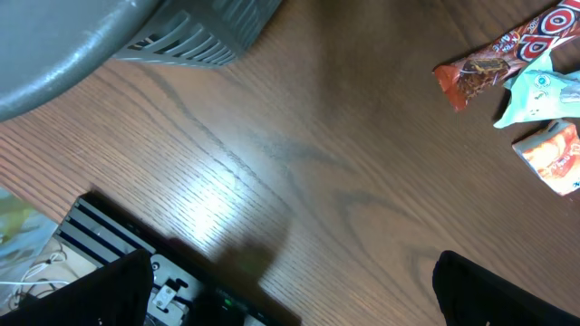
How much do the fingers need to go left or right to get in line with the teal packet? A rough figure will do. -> That's 10 in right.
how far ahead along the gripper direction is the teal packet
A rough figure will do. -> 8 in or so.
